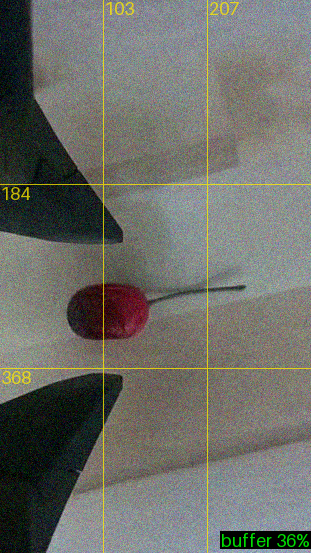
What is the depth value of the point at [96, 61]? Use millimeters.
124 mm
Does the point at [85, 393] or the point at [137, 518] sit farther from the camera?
the point at [137, 518]
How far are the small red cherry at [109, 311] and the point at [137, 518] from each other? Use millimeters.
73 mm
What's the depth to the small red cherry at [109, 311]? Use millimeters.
105 mm
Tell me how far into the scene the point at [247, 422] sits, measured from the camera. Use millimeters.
113 mm
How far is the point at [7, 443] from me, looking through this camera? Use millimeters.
71 mm
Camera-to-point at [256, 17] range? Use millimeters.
118 mm
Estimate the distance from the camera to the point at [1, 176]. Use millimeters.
55 mm
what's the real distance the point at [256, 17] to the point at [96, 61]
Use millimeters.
57 mm
